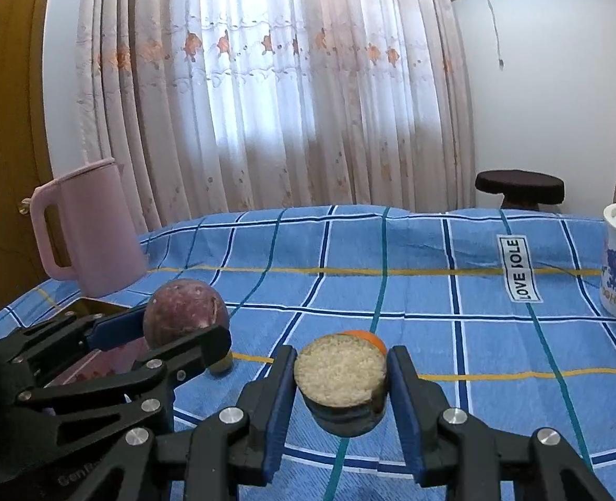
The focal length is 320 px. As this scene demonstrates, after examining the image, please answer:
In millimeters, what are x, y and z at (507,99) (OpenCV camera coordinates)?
(1433, -1157, 1840)

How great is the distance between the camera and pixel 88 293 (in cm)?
45.6

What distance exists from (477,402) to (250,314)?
23.8 centimetres

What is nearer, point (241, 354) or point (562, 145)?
point (241, 354)

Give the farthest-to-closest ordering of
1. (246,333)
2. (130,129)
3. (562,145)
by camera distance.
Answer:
(562,145) → (130,129) → (246,333)

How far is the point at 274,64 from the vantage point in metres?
1.21

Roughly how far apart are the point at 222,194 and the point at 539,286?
109.8 cm

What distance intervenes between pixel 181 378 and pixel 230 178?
1.18 metres

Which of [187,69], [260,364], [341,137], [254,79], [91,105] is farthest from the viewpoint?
[341,137]

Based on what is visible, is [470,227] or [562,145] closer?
[470,227]

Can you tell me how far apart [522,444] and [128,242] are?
56.6 centimetres

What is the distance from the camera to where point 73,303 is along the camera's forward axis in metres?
0.33

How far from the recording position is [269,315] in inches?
12.81

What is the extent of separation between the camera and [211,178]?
1143 millimetres

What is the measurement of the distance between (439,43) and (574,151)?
1.21 metres

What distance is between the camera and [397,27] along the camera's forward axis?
5.048 feet

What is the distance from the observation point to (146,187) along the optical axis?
1016mm

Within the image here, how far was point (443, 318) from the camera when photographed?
0.880 feet

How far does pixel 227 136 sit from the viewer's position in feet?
3.87

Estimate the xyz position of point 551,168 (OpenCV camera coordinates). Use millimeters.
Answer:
(1721, -630, 1765)

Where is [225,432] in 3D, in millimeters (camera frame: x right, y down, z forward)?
(-21, 44, 68)

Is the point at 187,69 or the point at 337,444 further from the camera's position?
the point at 187,69

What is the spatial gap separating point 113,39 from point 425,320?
1.24 m
